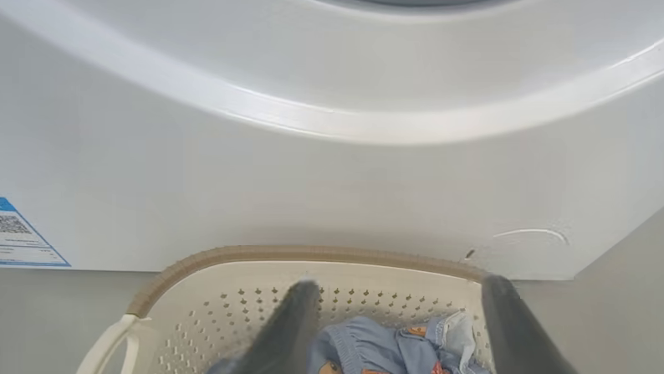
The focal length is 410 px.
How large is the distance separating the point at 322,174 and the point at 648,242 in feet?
1.767

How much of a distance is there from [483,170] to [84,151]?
26.2 cm

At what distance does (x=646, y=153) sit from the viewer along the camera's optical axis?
273 millimetres

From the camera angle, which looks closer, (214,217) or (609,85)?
(609,85)

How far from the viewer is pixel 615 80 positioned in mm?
235

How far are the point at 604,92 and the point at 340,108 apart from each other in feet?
0.547

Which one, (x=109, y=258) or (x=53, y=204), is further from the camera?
(x=109, y=258)

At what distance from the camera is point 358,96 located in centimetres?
26.8

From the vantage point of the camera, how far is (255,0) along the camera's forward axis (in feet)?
0.751

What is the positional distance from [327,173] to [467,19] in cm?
13.4

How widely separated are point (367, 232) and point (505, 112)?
0.156 meters

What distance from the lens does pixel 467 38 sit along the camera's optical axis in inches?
9.30

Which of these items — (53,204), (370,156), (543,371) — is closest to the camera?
(543,371)

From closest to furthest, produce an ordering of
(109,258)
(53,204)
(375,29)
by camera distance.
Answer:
(375,29), (53,204), (109,258)

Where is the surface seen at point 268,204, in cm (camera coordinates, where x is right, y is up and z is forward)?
(-4.7, -1.5, 33.0)

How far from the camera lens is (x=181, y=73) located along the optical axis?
0.253 metres

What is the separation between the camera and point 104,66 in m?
0.239

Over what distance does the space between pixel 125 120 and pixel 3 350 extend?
0.281m

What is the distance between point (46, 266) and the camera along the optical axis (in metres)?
0.410

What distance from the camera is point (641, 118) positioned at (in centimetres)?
24.7

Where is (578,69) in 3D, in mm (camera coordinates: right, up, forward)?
(153, 75, 242)

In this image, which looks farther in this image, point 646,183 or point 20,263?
point 20,263

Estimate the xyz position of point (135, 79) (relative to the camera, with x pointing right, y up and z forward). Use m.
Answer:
(-0.100, 0.055, 0.245)
